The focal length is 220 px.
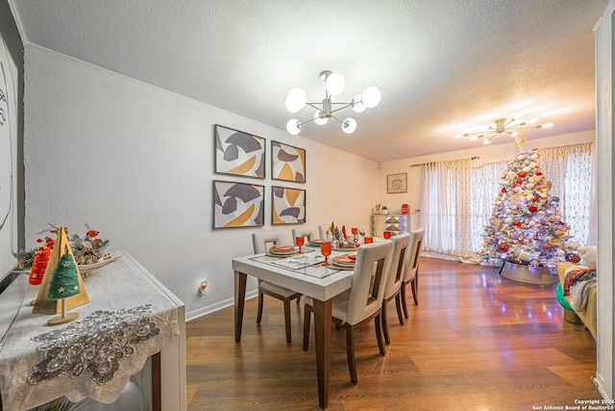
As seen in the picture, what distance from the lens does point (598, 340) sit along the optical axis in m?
1.40

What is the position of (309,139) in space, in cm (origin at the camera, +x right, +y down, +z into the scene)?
(4, -113, 373)

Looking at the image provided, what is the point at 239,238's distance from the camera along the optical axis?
278 cm

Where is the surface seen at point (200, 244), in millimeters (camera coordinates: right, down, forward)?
(-1197, 429, 2439)

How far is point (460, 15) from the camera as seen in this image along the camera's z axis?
1331 millimetres

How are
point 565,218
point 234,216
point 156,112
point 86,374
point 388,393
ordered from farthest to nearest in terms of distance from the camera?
point 565,218, point 234,216, point 156,112, point 388,393, point 86,374

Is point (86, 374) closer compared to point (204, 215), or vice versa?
point (86, 374)

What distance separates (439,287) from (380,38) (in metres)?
3.23

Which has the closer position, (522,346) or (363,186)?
(522,346)

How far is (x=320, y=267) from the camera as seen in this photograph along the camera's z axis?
5.51 feet

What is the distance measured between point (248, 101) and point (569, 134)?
5.07 metres

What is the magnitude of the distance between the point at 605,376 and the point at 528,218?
9.12ft

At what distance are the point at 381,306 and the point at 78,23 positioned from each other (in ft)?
9.42

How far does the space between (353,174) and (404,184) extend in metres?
1.44

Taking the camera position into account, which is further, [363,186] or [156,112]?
[363,186]

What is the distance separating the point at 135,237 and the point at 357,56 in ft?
8.07

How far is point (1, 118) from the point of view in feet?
3.51

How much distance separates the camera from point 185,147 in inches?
91.4

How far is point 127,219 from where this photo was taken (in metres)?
1.96

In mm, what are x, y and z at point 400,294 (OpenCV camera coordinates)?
(1004, 957, 2363)

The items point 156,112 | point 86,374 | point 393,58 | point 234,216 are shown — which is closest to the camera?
point 86,374

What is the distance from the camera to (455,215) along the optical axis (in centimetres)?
459

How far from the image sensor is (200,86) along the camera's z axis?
2092 mm
